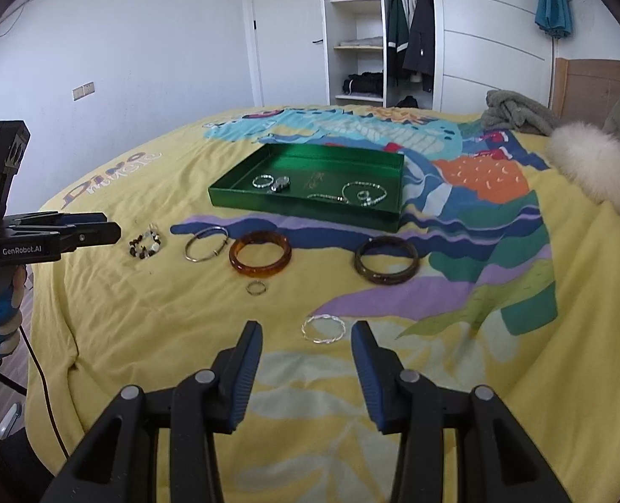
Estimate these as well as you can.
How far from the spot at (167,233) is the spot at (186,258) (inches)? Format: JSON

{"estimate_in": 3.5}

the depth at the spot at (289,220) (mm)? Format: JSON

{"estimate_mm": 366}

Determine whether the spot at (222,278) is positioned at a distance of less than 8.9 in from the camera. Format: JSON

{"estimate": false}

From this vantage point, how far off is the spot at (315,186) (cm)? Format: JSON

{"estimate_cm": 43.5}

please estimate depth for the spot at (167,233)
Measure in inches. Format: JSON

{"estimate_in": 14.8}

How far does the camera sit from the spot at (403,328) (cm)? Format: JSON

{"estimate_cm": 21.4}

